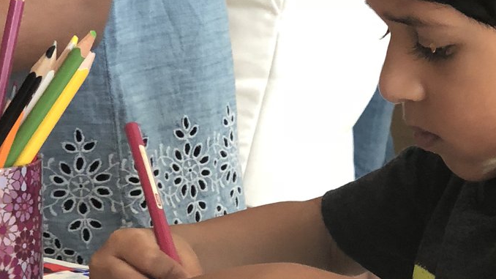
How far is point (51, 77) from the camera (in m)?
0.71
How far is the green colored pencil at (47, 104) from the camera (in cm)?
69.9
